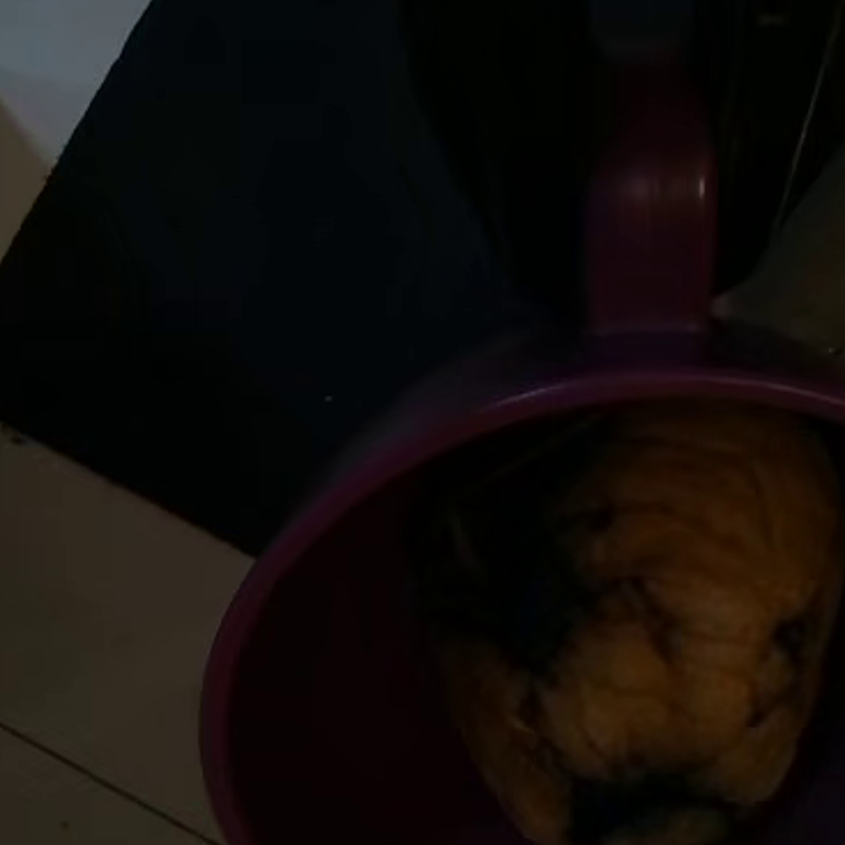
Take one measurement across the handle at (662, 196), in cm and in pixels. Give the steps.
True size ≈ 1.1 cm
Endpoints: (590, 196), (712, 196)
Size in pixels = 712 − 590 = 122 px
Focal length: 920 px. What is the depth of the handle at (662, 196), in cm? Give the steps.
Depth = focal length × true size / size in pixels = 920 × 1.1 / 122 = 8.3 cm
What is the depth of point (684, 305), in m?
0.085
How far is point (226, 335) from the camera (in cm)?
55.8
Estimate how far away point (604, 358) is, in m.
0.078
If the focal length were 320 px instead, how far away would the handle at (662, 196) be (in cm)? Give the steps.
Depth = focal length × true size / size in pixels = 320 × 1.1 / 122 = 2.9 cm
